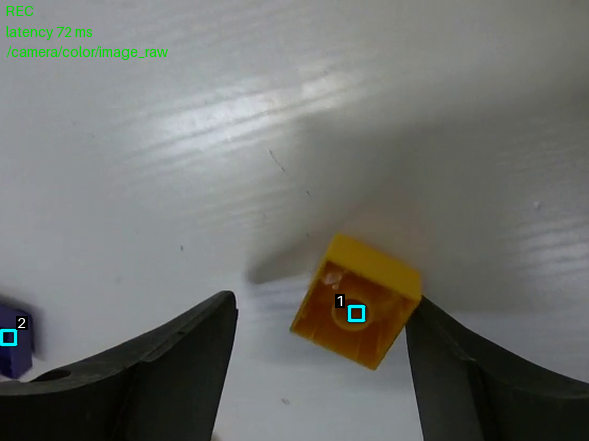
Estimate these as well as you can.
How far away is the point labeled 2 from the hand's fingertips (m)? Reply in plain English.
The gap between the jaw tips and the point labeled 2 is about 0.139 metres.
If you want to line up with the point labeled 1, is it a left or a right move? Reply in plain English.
The point labeled 1 is positioned to the gripper's right.
